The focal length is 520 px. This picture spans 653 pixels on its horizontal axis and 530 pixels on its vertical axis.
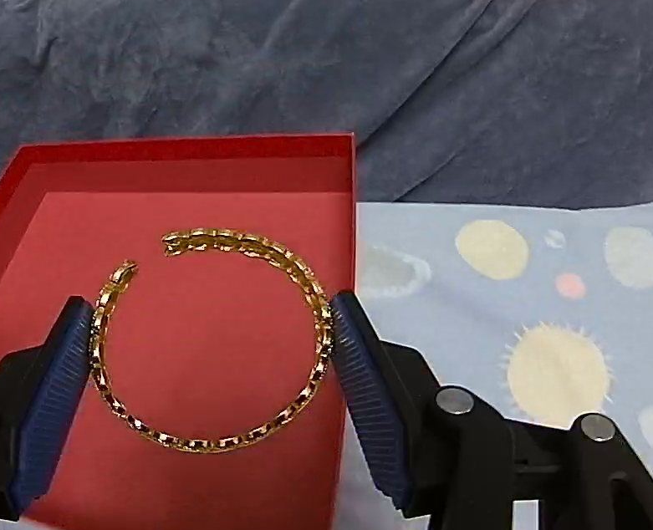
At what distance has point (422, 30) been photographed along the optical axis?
24.66 inches

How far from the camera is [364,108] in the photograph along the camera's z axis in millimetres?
687

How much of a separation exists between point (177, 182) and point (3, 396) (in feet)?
0.90

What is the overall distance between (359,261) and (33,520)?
0.23 metres

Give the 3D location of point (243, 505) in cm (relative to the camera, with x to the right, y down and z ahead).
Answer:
(-3.3, 11.6, 22.7)

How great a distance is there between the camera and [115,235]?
324 millimetres

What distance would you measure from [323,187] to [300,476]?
0.18m

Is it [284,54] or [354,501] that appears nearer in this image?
[354,501]

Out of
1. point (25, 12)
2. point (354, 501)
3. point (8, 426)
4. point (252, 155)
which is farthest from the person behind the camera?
point (25, 12)

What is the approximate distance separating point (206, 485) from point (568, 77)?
2.258ft

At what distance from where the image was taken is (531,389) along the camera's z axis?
0.26 meters

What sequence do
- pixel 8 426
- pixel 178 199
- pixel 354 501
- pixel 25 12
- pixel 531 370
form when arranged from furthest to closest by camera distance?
1. pixel 25 12
2. pixel 178 199
3. pixel 531 370
4. pixel 354 501
5. pixel 8 426

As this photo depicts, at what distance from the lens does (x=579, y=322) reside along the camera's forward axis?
0.28 metres

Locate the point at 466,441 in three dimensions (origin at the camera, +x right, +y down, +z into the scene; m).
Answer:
(0.024, 0.029, 0.079)

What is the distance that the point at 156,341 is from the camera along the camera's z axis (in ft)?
0.92

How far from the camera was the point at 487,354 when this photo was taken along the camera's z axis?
0.27 meters

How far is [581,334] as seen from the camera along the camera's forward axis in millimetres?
273

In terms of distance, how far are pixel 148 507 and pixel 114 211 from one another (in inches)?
8.07

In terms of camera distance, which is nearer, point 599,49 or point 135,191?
point 135,191

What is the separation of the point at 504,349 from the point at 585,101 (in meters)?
0.56

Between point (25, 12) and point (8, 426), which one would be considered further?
point (25, 12)

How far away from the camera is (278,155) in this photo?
314 millimetres

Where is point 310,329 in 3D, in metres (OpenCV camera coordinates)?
(-0.008, 0.035, 0.282)
